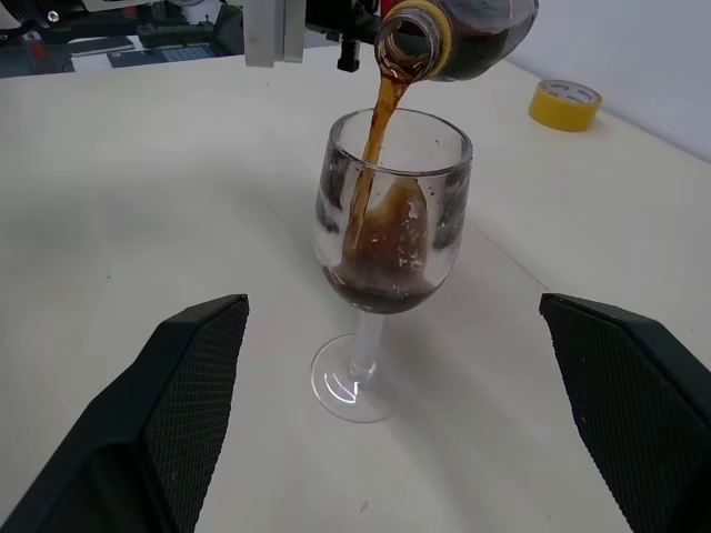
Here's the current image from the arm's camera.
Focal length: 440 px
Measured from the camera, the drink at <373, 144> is 20.5 centimetres away.
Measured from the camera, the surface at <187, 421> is 6.7 centimetres away.
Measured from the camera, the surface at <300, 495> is 23.5 centimetres away.
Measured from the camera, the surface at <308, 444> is 25.6 centimetres away.
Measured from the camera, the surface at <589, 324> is 8.3 centimetres away.
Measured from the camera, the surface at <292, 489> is 23.7 centimetres away.
